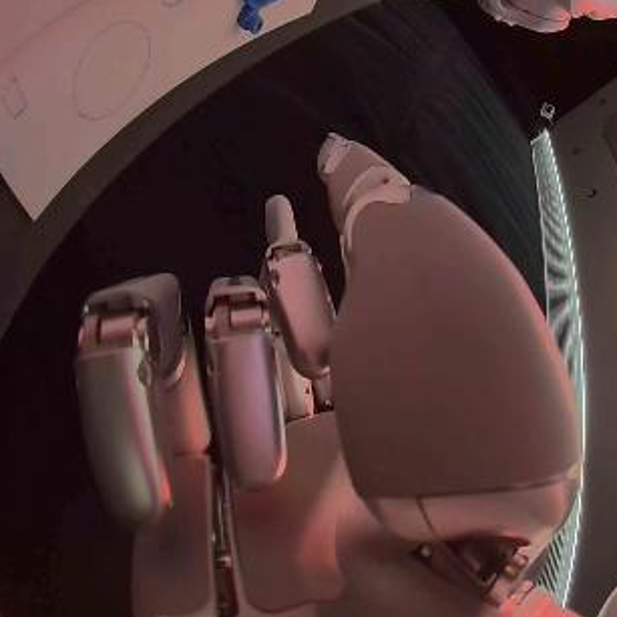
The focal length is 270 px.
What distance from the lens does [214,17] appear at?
0.575 feet

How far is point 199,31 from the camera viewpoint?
17.6 cm

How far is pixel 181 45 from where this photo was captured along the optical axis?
17.3 centimetres

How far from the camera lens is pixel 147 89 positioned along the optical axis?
0.18 m

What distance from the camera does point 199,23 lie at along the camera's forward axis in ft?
0.55

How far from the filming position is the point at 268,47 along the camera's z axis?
324mm

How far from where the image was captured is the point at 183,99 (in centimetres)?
25.8
